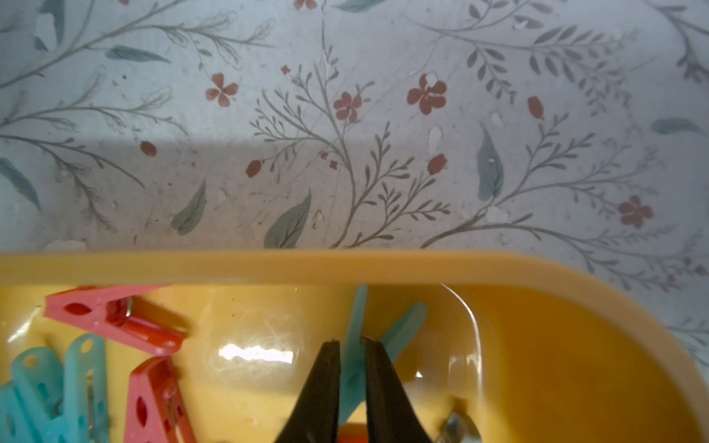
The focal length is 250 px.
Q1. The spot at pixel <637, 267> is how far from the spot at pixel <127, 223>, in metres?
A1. 0.235 m

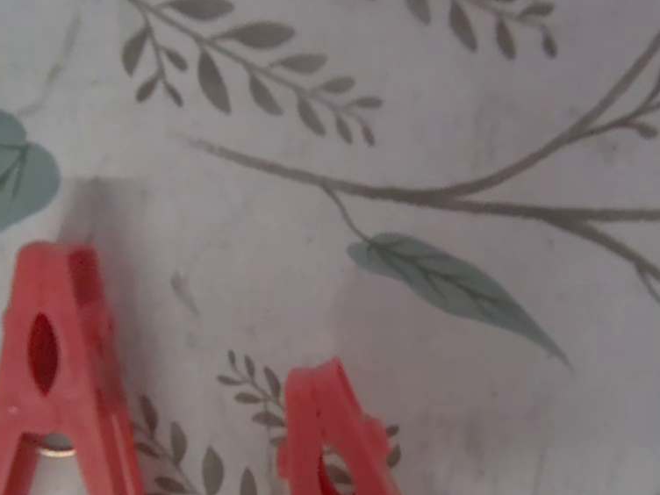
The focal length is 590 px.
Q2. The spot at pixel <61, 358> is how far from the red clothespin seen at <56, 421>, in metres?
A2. 0.010 m

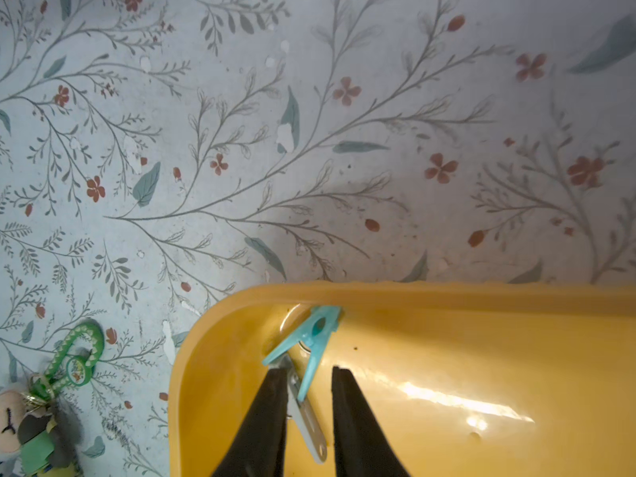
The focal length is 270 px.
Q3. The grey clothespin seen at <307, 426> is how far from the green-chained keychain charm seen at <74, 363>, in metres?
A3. 0.191 m

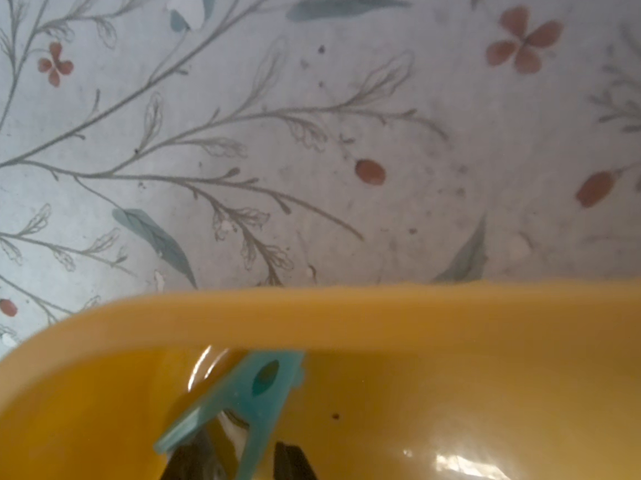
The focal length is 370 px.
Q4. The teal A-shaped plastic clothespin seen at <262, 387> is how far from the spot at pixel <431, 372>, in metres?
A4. 0.044 m

